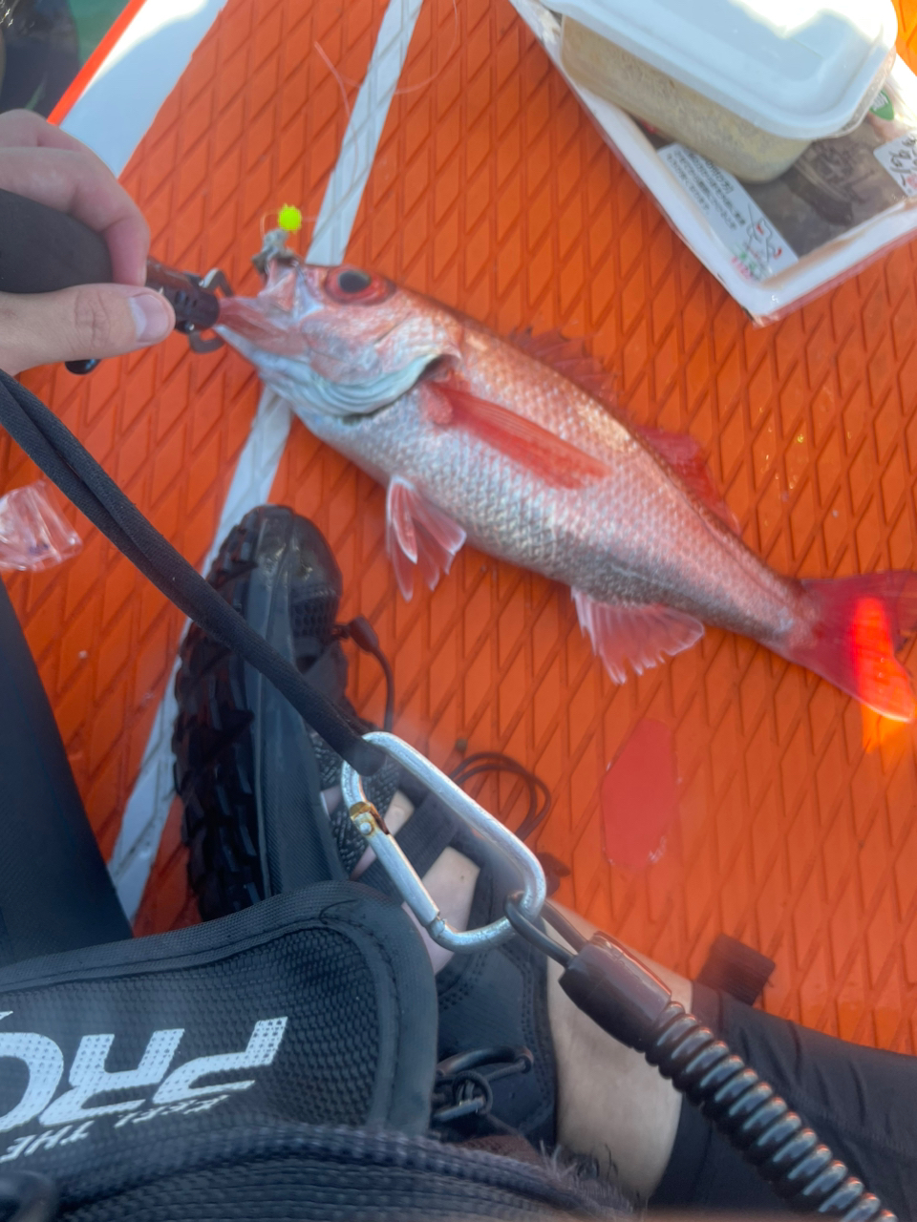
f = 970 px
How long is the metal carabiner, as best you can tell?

7.0 cm

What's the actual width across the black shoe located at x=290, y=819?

9.8 cm

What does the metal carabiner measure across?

3.3 cm

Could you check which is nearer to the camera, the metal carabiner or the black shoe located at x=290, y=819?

the metal carabiner

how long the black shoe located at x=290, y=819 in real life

27.5 cm

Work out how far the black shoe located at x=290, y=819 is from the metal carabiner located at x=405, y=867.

12.5 cm

